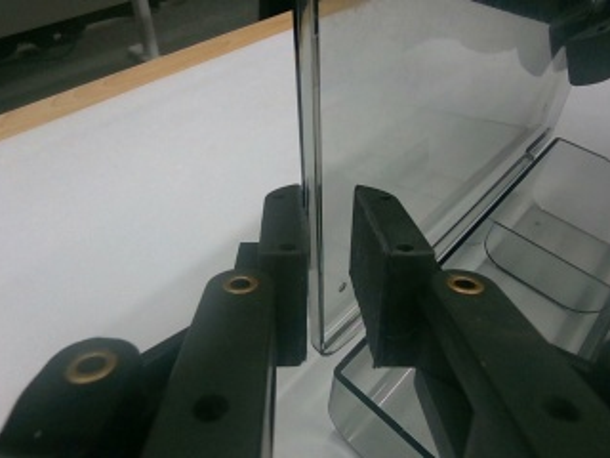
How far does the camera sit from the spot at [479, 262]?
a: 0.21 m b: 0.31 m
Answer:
a
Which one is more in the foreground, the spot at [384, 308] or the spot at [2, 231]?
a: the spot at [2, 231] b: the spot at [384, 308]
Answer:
b
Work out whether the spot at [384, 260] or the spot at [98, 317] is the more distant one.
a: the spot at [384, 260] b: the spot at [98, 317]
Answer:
b
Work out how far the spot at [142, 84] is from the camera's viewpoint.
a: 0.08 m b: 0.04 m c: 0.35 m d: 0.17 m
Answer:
c
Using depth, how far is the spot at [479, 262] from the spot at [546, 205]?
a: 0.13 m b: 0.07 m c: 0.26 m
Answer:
b
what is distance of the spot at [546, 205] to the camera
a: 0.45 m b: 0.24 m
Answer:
b
